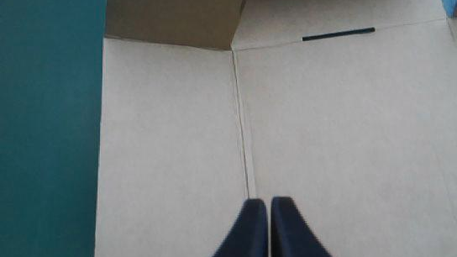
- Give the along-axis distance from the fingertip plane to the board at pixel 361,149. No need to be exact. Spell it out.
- Nineteen centimetres.
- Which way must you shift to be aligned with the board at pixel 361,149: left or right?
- Right.
